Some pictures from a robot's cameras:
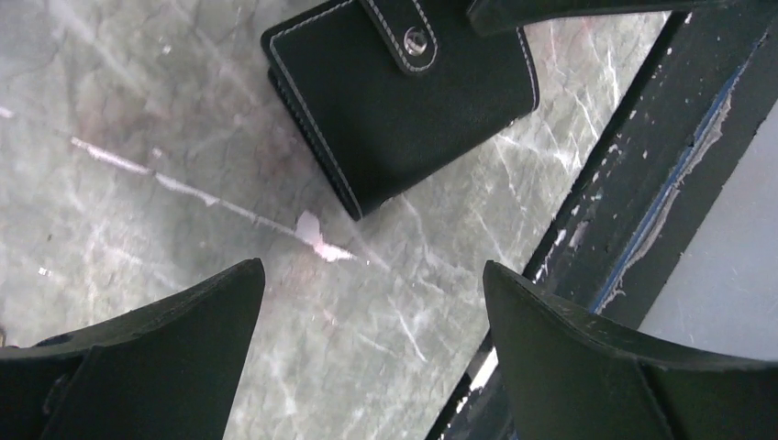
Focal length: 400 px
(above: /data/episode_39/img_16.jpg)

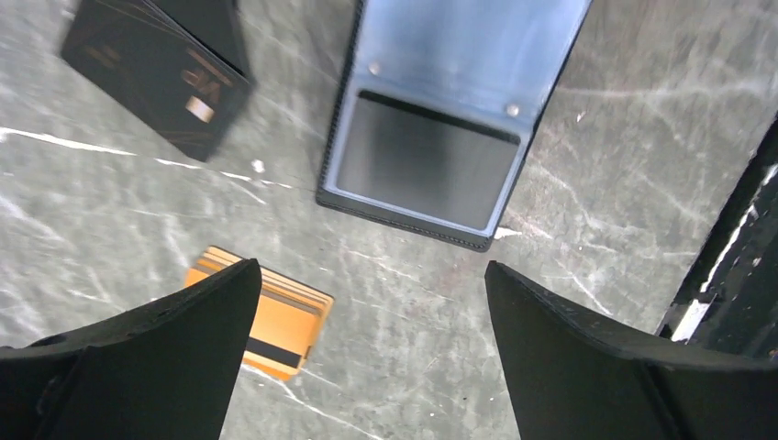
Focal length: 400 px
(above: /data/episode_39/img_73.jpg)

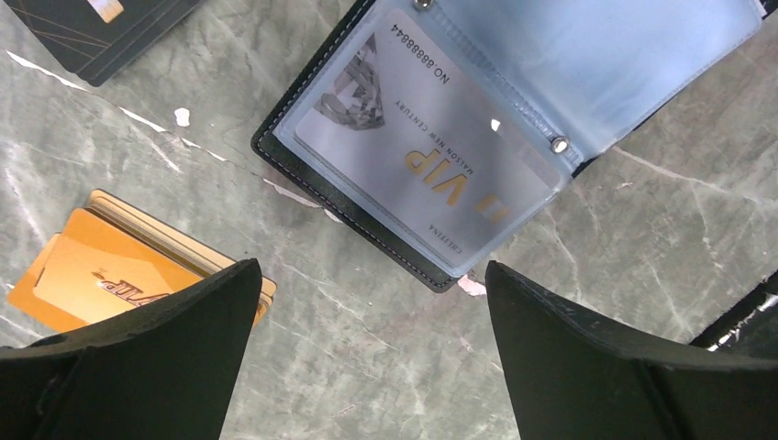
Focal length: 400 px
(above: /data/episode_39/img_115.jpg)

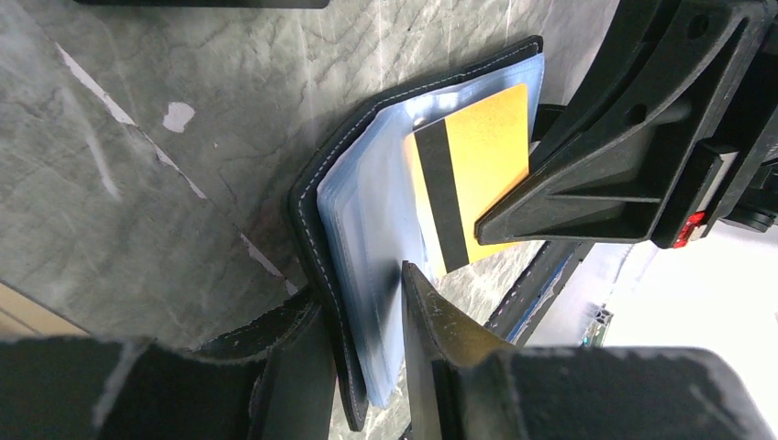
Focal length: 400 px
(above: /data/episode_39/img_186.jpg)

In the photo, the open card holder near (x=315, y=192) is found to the left of the gripper.
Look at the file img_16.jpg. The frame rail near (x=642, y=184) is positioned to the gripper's right.
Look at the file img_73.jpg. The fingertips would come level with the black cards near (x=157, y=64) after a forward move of 10.9 cm.
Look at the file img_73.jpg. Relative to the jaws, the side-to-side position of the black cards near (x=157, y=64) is 11.4 cm to the left.
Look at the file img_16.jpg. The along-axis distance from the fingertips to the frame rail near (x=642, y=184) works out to 9.8 cm.
